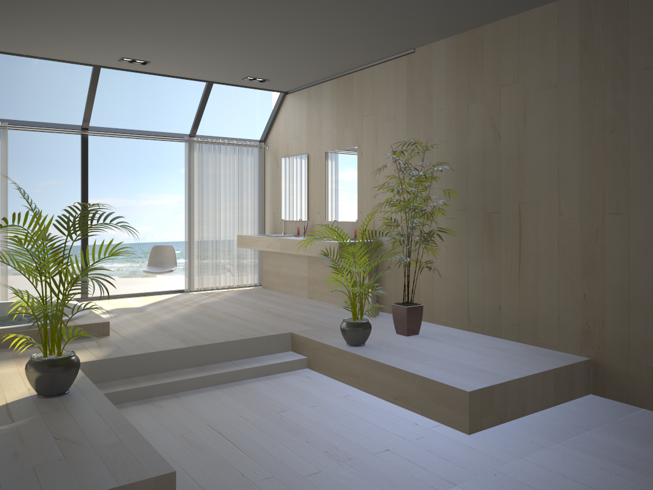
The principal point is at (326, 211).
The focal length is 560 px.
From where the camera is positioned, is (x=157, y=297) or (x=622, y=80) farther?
(x=157, y=297)

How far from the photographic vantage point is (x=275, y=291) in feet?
25.4

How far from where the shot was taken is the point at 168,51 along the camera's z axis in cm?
586

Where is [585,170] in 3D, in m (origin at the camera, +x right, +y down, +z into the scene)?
(1.95, -0.31, 4.25)

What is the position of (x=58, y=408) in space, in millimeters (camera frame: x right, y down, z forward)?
(-1494, 1099, 3153)

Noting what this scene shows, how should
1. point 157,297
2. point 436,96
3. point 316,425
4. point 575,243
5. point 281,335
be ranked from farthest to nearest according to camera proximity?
point 157,297
point 436,96
point 281,335
point 575,243
point 316,425

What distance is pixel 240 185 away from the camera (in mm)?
8047

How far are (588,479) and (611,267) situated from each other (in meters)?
1.71

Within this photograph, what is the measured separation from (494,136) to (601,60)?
3.49 feet

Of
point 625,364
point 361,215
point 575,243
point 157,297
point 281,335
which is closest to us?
point 625,364

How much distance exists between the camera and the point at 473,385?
11.7 ft

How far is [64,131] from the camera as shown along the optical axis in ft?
21.9

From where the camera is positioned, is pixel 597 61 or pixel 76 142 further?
pixel 76 142

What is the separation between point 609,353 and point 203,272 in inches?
204

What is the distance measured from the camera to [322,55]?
598cm

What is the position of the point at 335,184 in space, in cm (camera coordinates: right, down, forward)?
(11, -32, 689)

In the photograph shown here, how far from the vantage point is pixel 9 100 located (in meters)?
15.5

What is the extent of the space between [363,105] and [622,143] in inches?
119

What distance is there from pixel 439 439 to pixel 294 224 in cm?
458

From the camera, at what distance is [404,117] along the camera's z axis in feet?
19.3

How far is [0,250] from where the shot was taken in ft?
20.9

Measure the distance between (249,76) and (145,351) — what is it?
3723 millimetres

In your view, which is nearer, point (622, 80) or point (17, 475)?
point (17, 475)
